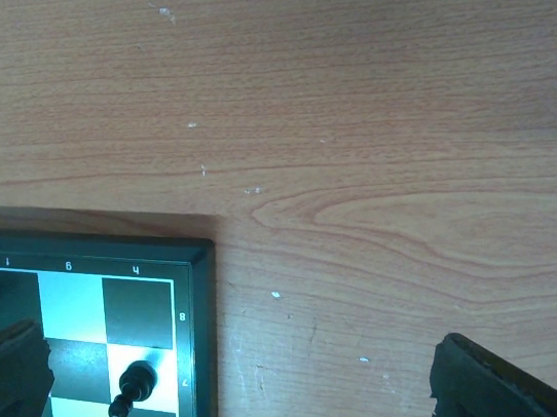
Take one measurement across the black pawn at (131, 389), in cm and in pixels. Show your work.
Real size ≈ 2.6 cm
Opposite edges: (110, 416), (150, 367)
Apparent size = √((150 - 110)² + (416 - 367)²) = 63 px
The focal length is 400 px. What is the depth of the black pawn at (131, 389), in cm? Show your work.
Depth = focal length · real size / apparent size = 400 · 2.6 / 63 = 16.5 cm
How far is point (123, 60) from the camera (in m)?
0.172
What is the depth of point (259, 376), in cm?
18.8
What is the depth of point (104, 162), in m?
0.182
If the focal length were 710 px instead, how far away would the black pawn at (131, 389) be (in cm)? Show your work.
Depth = focal length · real size / apparent size = 710 · 2.6 / 63 = 29.3 cm
